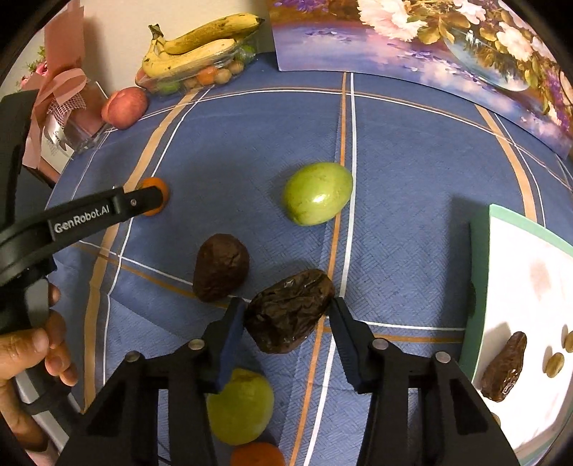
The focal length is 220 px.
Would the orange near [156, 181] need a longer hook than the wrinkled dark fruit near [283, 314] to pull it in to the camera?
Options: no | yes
yes
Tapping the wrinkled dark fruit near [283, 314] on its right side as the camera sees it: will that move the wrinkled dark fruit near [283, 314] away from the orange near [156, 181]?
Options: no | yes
no
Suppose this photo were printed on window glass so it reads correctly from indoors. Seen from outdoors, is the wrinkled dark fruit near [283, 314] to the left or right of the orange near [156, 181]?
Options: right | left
left
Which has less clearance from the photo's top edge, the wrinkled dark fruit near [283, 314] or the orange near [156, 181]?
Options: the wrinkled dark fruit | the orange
the orange
